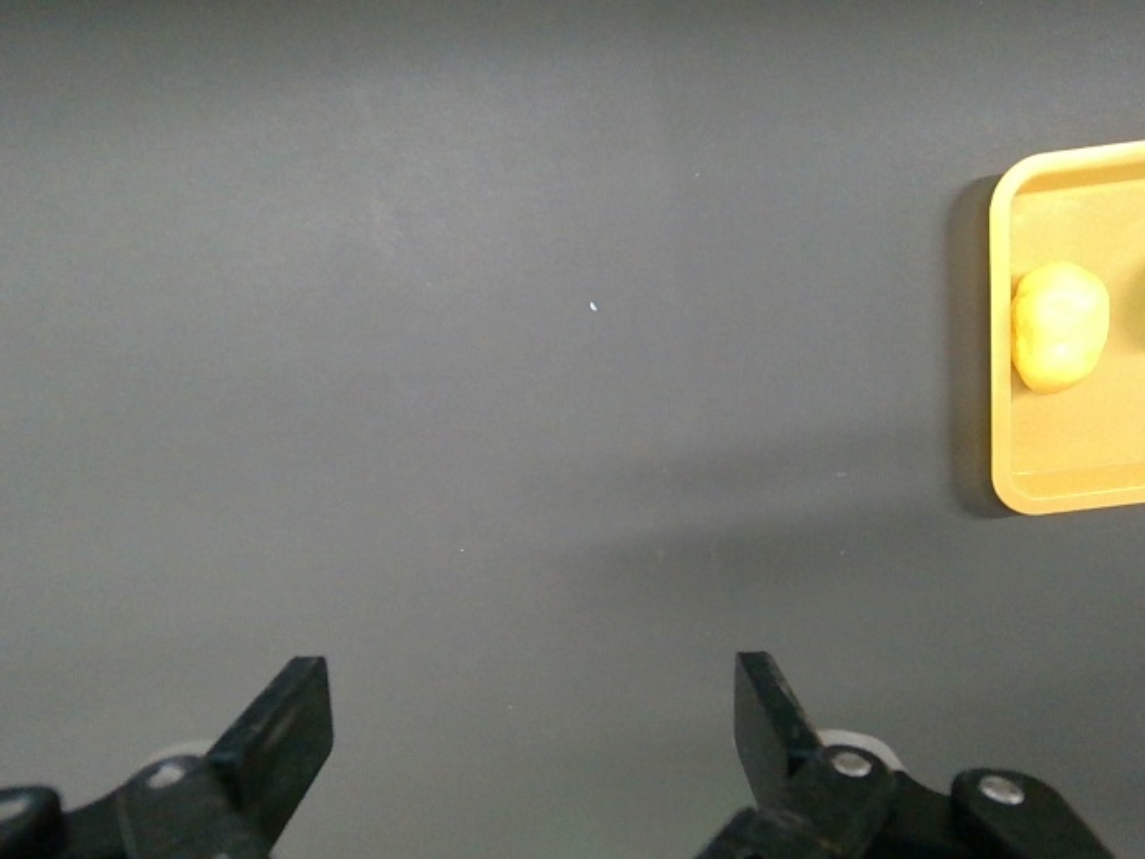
Estimate the true distance between the tray at (1074, 487) and the potato at (1060, 326). [millimeters] Tell me briefly. Answer: Estimated: 136 mm.
Figure out the length of the potato at (1060, 326). [millimeters] Tell me briefly. Answer: Probably 89 mm.
